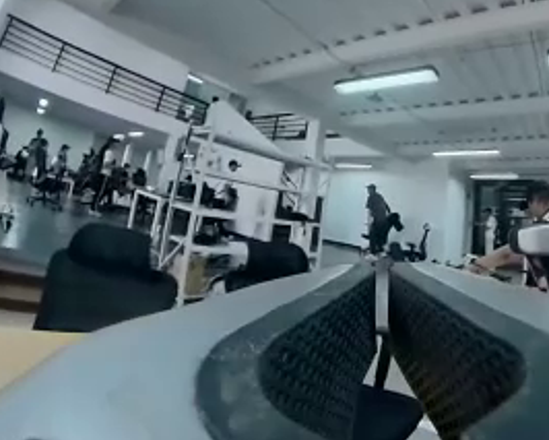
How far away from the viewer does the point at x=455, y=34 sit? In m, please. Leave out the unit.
1.817
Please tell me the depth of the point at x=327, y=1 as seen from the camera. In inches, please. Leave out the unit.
81.2
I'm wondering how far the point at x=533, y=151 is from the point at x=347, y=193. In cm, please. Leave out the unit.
312.3
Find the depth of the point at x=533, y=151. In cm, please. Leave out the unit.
343.0
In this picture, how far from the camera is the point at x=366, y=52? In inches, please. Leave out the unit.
97.2
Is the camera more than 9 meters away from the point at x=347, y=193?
Nope
